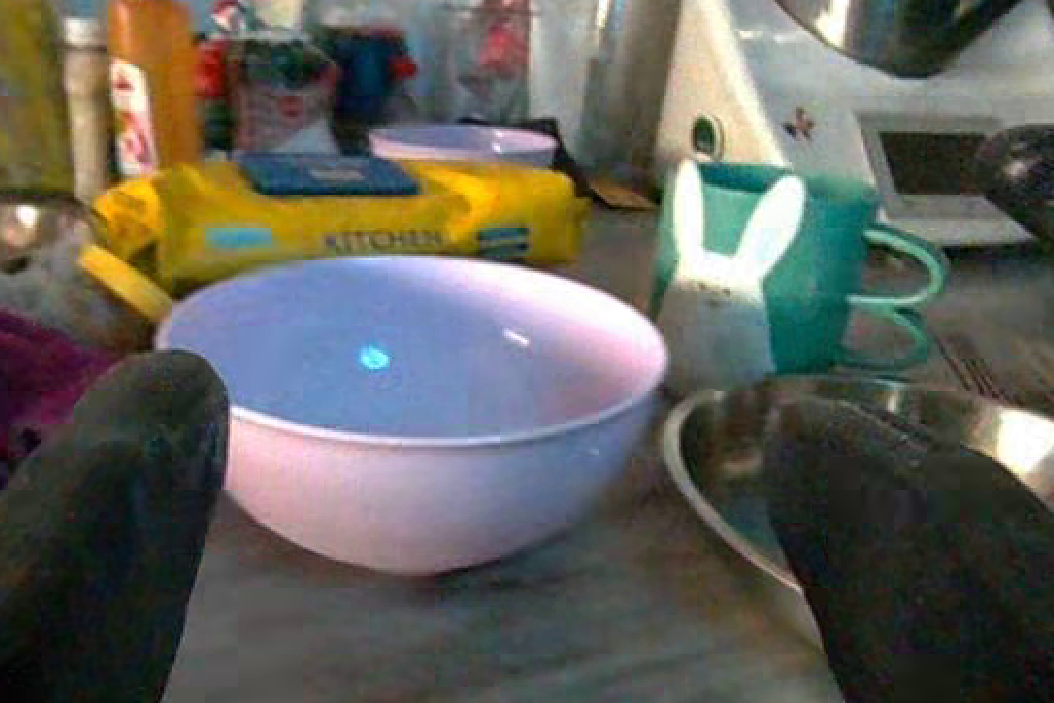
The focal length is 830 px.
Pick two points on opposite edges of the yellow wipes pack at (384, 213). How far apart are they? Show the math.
Real size ≈ 25.1 cm
Endpoints: (101, 235), (580, 198)
Size in pixels = √((580 − 101)² + (235 − 198)²) = 480 px
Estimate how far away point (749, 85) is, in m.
0.574
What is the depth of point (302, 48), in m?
0.586
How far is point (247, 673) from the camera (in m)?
0.195
